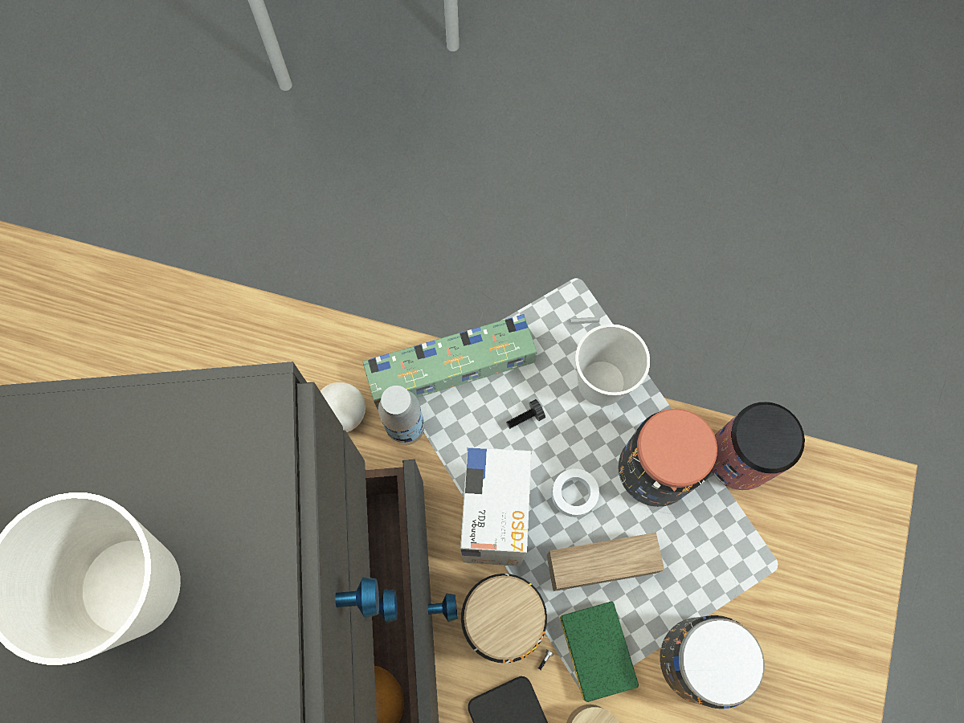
- the sponge near 598,651 to the cup near 80,579 depth separation: 38.2 centimeters
- proximity winner the point at 565,153 vs the ball near 345,403: the ball near 345,403
- the bottle near 401,415 depth from viewpoint: 91.6 centimeters
